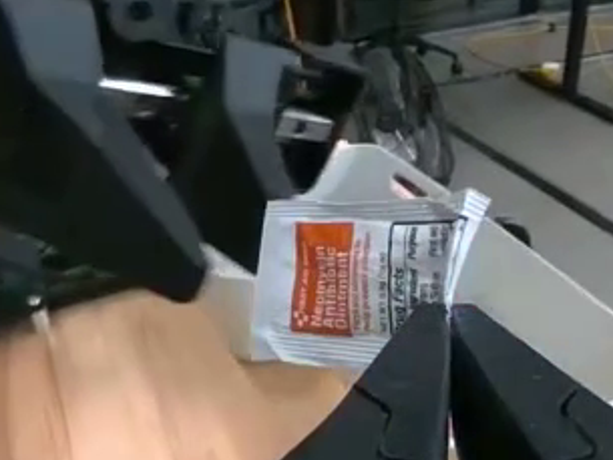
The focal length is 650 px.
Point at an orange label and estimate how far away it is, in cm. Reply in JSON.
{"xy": [324, 240], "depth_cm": 14.7}
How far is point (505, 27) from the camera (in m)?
4.371
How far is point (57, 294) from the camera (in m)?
0.508
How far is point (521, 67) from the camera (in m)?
3.655
